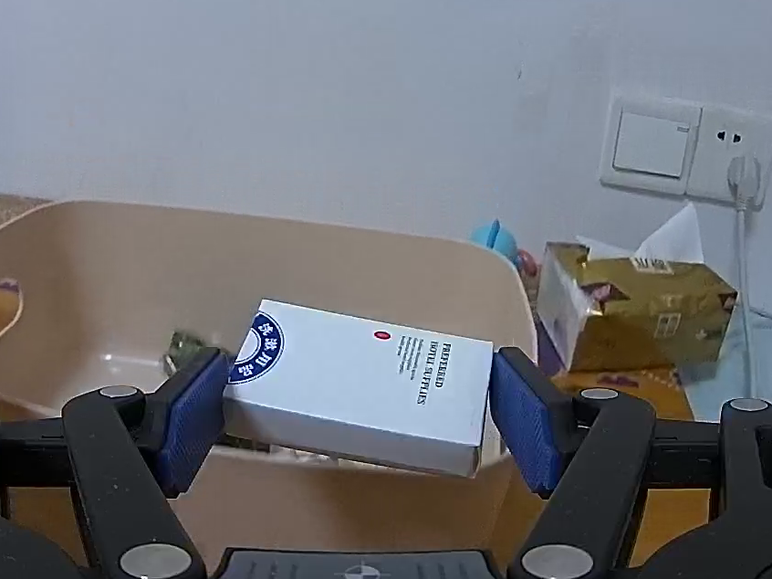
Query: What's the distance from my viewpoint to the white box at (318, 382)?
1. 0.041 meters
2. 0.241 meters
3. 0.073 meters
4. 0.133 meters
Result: 4
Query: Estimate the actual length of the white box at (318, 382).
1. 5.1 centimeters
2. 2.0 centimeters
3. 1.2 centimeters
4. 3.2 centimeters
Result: 1
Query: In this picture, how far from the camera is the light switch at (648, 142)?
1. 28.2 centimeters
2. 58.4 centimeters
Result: 2
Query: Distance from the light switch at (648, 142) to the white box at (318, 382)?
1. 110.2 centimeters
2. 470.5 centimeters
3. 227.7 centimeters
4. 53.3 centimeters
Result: 4
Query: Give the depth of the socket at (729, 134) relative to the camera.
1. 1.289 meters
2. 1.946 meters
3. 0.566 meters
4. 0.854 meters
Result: 3
